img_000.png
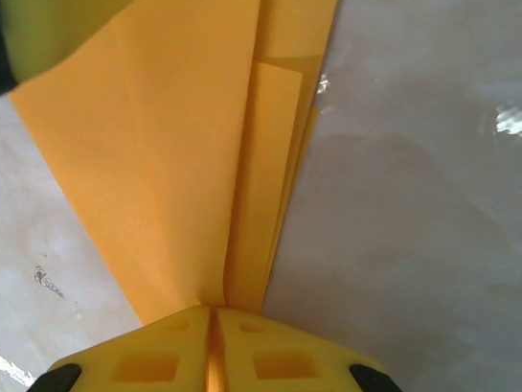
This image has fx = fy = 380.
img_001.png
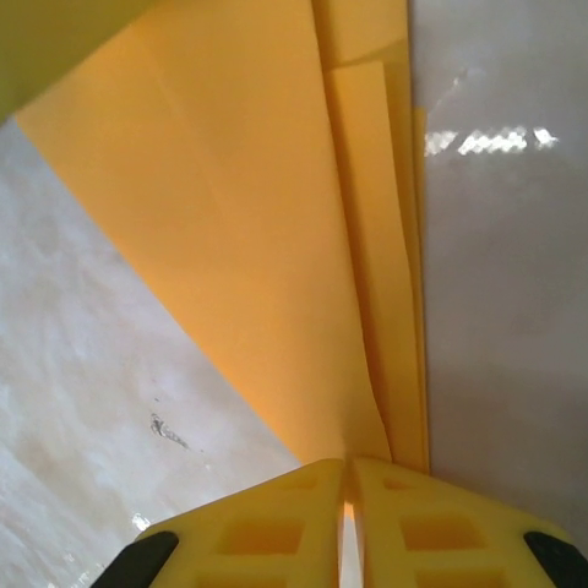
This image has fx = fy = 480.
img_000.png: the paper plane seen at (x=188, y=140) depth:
8.0 centimeters.
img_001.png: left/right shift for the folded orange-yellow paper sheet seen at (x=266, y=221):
Left by 1.5 centimeters.
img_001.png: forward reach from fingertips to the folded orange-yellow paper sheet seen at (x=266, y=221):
1.0 centimeters.
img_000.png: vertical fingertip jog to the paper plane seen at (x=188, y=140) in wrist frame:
Up by 4.5 centimeters.
